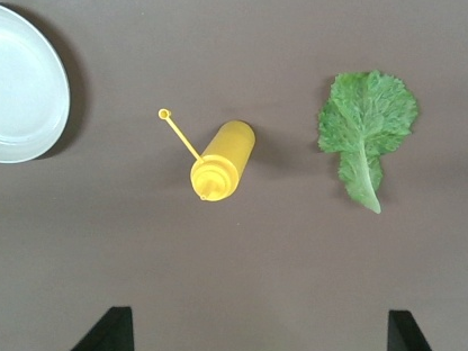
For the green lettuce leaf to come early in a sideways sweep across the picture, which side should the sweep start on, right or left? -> right
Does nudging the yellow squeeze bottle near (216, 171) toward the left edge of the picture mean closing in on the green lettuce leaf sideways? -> no
